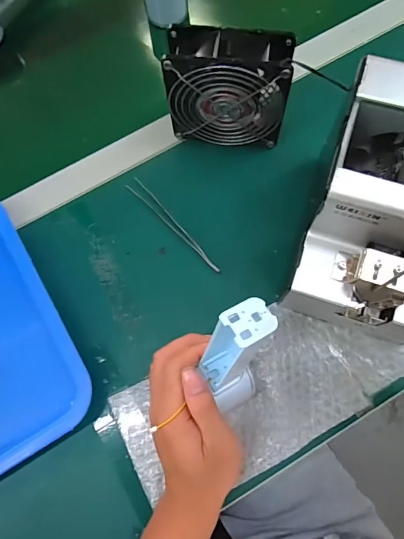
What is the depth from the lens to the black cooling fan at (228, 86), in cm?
39.3
